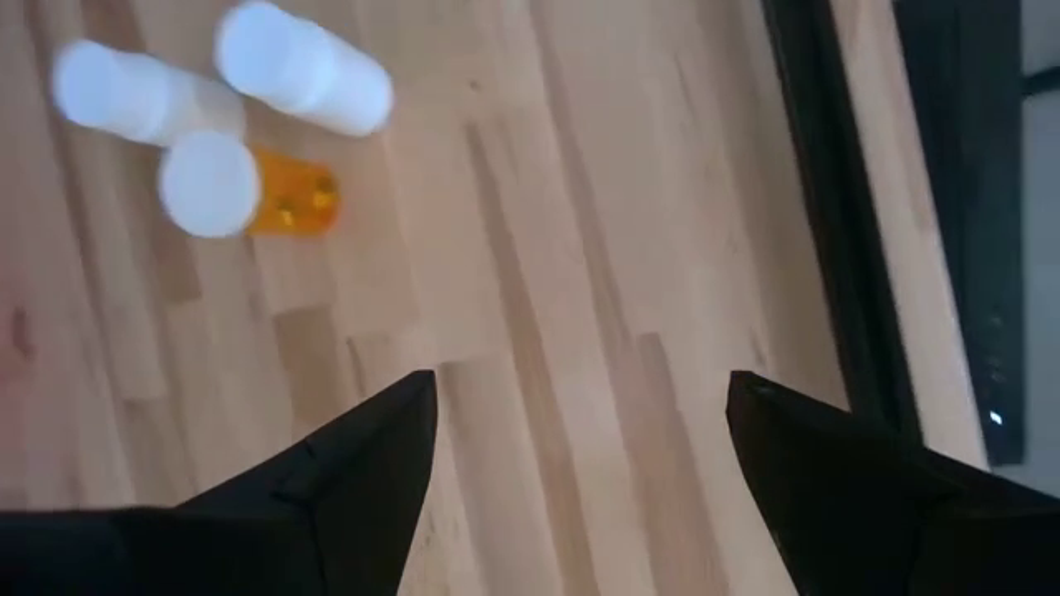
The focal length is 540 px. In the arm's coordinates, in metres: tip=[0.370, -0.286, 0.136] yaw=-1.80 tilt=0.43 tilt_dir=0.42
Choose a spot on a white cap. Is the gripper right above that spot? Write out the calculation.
White cap: at (207, 173)
Spot straight below the gripper: (642, 335)
Gap right in the picture ≈ -0.172 m
Gap up in the picture ≈ 0.069 m
Picture right, in the arm's axes = (cos(yaw), sin(yaw)) = (cos(-1.80), sin(-1.80)) = (-0.227, -0.974)
Picture up, in the arm's axes = (-sin(yaw), cos(yaw)) = (0.974, -0.227)
Move = gap right × picture right + gap up × picture up = -0.172 × (-0.227, -0.974) + 0.069 × (0.974, -0.227) = (0.106, 0.152) m
Target = tip + move = (0.370, -0.286) + (0.106, 0.152) = (0.476, -0.134) m
Length of the move = √(0.106² + 0.152²) = 0.185 m
Lined up (within 0.02 m)? 0.185 ≥ 0.02, so no
